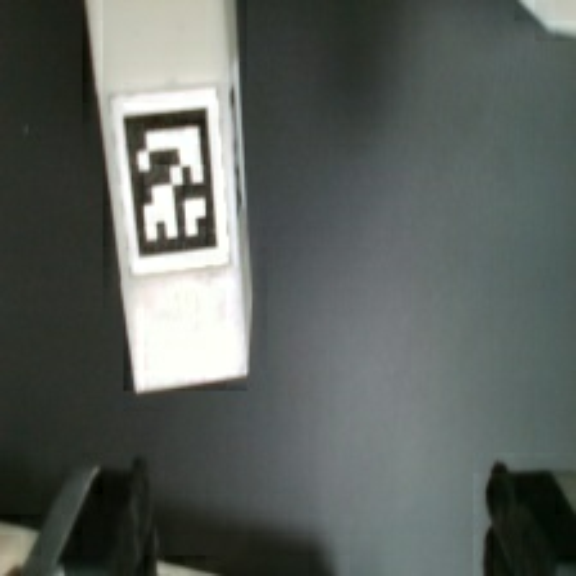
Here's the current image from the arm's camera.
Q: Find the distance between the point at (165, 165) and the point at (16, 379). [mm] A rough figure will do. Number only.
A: 84
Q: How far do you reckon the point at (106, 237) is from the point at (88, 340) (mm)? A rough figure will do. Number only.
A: 22
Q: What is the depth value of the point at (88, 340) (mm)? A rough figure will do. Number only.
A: 139
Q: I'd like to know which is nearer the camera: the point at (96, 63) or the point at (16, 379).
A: point at (96, 63)
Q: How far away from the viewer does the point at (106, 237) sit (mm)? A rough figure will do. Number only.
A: 132
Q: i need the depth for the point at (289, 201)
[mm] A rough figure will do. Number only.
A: 133
